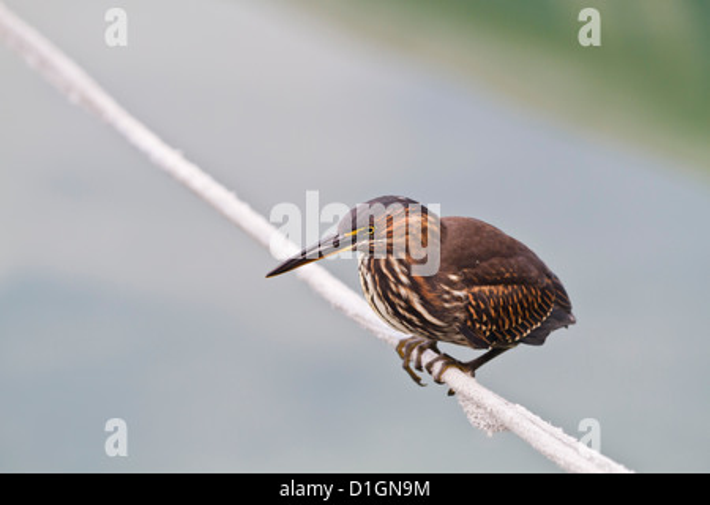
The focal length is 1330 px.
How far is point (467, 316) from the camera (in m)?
0.959
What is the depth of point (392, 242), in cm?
92.3
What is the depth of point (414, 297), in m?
0.940
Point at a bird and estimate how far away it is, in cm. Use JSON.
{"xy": [444, 281], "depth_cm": 94.5}
